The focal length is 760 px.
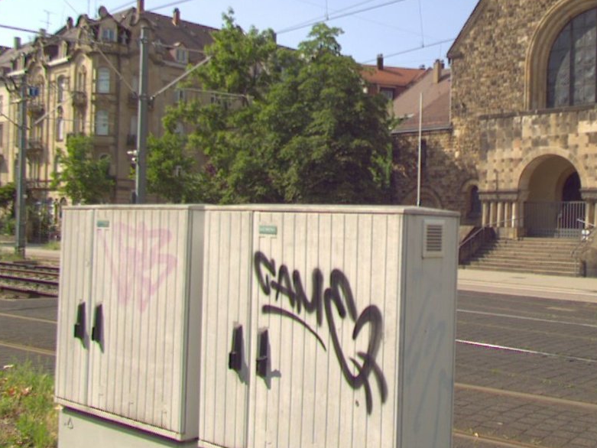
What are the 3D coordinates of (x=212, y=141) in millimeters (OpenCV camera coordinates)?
(-4812, -4597, 44055)

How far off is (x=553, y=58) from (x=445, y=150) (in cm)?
740

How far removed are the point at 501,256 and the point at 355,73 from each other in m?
12.7

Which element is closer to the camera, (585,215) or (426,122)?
(585,215)

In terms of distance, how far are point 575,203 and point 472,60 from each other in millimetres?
11046

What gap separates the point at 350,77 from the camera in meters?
39.9

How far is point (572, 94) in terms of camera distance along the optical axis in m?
35.8

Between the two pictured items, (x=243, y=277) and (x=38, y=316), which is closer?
(x=243, y=277)

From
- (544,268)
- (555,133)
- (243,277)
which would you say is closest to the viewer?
(243,277)

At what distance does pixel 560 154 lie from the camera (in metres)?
31.5

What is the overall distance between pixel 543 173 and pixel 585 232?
18.1ft

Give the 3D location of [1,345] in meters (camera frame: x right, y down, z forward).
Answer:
(-3.31, 1.32, 8.99)

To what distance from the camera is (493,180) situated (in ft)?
112

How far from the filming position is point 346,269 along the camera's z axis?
2935mm

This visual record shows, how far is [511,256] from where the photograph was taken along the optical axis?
31.7 m

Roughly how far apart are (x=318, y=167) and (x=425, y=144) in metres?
7.26

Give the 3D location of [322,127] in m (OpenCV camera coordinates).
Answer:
(1.27, -4.71, 38.14)

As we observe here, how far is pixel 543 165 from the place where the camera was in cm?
3541

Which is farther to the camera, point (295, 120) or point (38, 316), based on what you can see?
point (295, 120)

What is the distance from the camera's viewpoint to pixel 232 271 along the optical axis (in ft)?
11.0

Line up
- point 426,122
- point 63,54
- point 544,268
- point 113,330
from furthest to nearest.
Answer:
point 63,54
point 426,122
point 544,268
point 113,330

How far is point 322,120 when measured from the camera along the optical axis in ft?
129

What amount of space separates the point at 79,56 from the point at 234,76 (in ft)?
107
